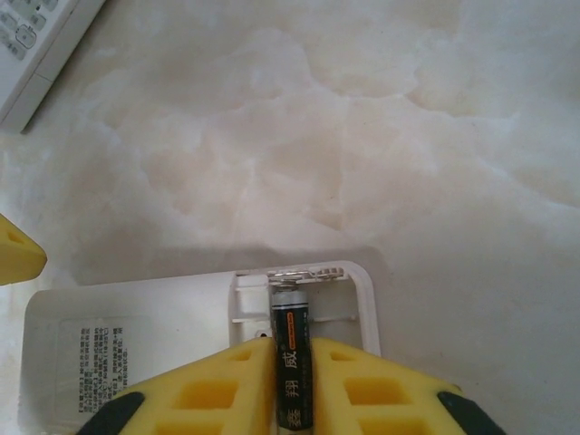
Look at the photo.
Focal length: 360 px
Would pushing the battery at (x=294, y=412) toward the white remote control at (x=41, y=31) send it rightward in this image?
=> no
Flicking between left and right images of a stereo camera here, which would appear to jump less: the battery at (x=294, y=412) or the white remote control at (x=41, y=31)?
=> the white remote control
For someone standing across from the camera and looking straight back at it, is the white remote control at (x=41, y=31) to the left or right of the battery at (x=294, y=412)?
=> right
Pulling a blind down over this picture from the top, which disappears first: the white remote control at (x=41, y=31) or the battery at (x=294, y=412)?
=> the white remote control
